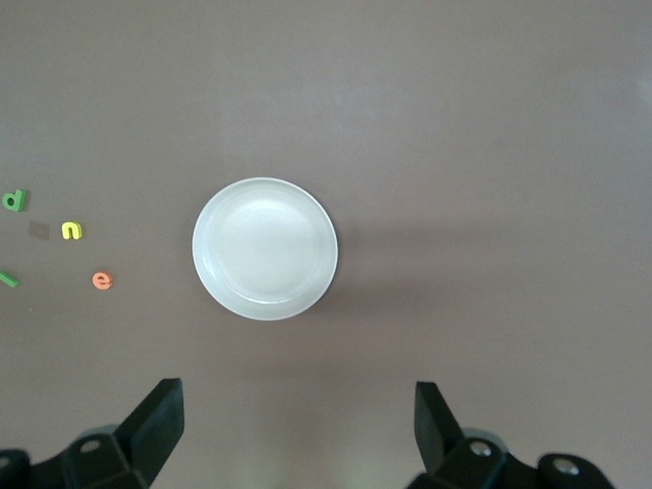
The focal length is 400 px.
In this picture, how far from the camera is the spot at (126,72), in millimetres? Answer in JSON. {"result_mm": 518}
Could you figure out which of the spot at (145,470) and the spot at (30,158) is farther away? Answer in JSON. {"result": "spot at (30,158)"}
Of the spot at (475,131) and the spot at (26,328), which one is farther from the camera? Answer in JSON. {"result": "spot at (26,328)"}
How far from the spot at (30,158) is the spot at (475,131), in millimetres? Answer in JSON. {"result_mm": 612}
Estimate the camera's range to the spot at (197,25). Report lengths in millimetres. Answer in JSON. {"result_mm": 504}
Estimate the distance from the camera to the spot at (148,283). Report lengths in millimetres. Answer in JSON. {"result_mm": 577}
